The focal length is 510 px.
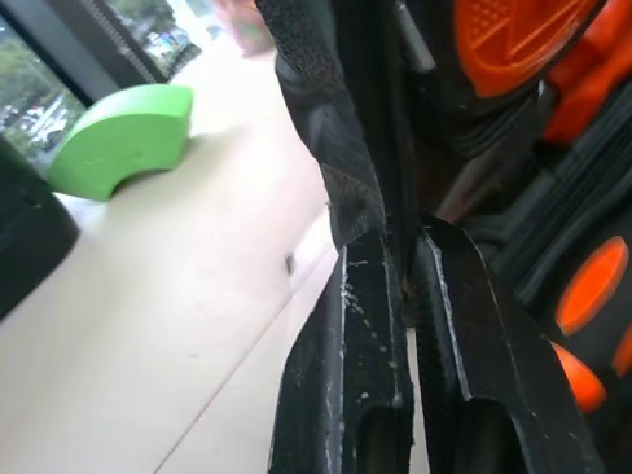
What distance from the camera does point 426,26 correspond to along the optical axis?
0.233 feet

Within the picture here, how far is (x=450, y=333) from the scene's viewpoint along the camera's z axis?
62 millimetres

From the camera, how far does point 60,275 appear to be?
1.114 feet

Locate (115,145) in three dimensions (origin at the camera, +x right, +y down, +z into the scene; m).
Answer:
(-0.139, -0.064, 0.364)

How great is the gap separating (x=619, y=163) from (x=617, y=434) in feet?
0.250

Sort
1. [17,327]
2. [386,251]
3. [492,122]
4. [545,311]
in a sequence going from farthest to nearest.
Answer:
1. [17,327]
2. [545,311]
3. [492,122]
4. [386,251]

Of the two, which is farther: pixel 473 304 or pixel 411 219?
pixel 411 219

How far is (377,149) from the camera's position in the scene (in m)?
0.078

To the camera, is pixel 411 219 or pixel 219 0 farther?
pixel 219 0

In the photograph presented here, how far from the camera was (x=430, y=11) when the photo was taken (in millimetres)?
69

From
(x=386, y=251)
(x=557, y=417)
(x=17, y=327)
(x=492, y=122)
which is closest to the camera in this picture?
(x=557, y=417)

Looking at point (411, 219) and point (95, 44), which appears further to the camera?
point (95, 44)

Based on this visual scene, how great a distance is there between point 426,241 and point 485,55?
0.106ft

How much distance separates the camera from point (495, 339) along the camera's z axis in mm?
62

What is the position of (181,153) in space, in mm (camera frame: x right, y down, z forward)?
(-95, -60, 371)

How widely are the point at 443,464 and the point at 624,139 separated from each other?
12.6 cm

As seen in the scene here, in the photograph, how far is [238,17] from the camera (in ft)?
1.432

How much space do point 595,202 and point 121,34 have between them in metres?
0.600

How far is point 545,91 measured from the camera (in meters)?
0.127

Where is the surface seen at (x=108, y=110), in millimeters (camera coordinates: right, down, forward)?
(-143, -87, 359)

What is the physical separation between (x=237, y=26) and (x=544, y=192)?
1.226 feet

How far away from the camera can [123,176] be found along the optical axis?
0.380 m
